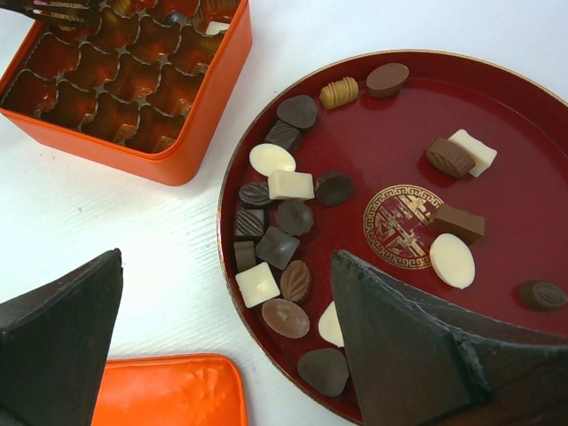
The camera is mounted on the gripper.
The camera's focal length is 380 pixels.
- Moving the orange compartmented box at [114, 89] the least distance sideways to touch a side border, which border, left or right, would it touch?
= left
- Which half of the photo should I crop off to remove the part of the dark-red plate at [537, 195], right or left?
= right
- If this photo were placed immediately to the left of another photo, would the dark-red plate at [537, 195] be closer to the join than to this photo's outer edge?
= yes
